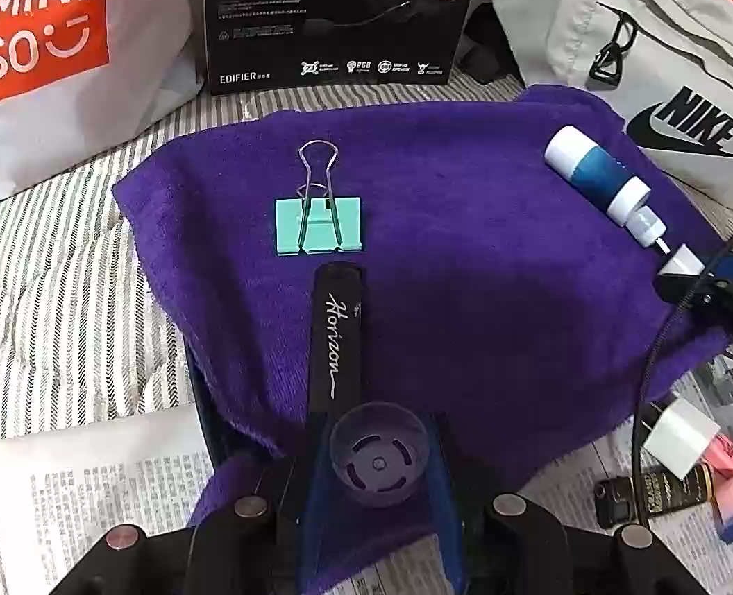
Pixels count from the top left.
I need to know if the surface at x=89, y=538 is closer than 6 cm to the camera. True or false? false
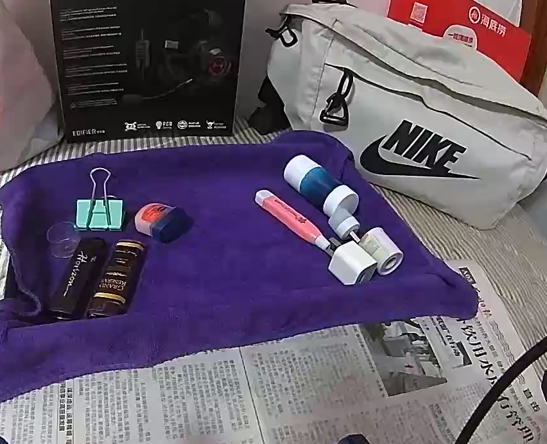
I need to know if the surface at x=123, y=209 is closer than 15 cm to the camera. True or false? false
